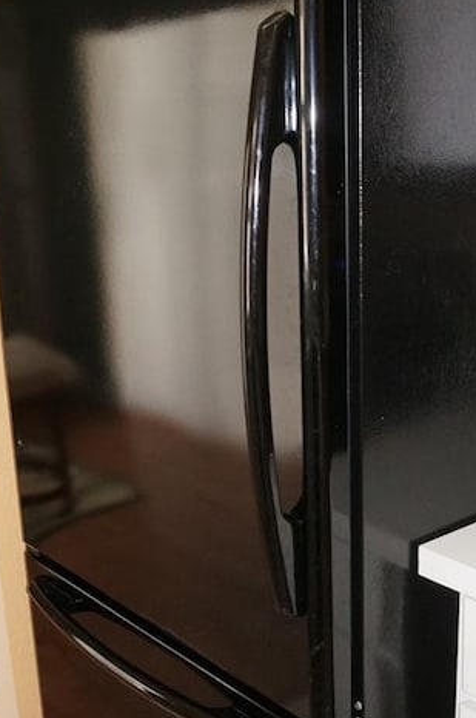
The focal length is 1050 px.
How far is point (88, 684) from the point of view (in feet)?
6.07

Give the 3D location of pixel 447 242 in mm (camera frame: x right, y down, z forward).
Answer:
(272, -150, 1355)

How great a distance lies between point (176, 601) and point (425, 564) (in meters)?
0.39

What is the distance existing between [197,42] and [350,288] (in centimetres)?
35

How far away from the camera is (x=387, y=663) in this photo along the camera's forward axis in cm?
141

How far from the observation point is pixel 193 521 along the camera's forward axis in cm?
148

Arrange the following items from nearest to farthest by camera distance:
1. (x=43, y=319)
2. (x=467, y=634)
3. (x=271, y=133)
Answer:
(x=271, y=133) < (x=467, y=634) < (x=43, y=319)

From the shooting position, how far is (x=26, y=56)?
5.25 ft

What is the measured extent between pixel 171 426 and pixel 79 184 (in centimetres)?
38

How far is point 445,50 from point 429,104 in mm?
72

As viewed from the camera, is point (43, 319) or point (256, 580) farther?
point (43, 319)

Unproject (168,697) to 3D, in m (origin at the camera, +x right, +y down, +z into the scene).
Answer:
(-0.11, 0.52, 1.60)

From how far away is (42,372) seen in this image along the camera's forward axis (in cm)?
175

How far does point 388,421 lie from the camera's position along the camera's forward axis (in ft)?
4.36

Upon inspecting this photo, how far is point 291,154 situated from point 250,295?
0.17 metres

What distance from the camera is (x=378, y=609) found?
4.53ft

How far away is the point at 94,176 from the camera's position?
151cm

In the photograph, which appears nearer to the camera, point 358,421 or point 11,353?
point 358,421

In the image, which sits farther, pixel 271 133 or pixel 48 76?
pixel 48 76

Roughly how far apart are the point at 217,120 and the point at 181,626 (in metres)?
0.75

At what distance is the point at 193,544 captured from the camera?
1490mm

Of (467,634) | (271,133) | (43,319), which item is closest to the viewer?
(271,133)

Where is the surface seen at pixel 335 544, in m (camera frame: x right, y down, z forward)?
(0.12, 0.23, 1.31)
